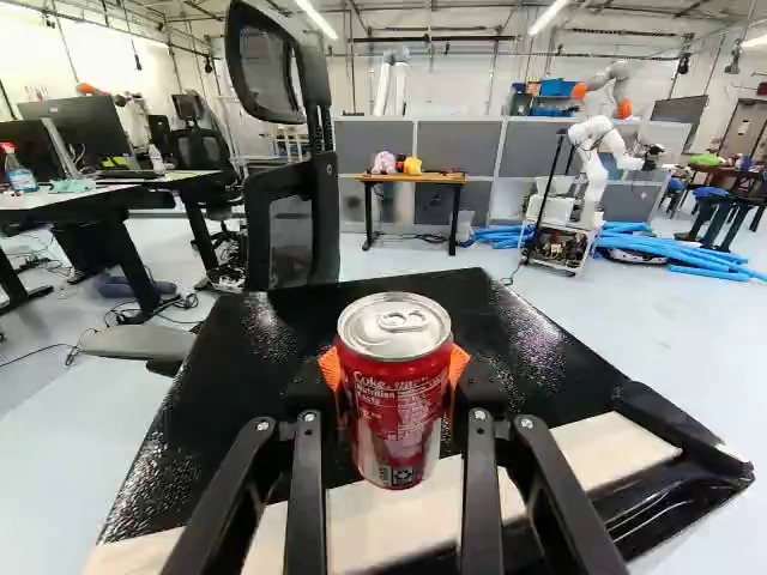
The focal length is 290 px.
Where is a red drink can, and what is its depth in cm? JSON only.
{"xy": [396, 338], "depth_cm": 13.2}
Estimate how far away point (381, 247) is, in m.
3.152
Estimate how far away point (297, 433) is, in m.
0.120
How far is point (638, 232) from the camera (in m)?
3.015
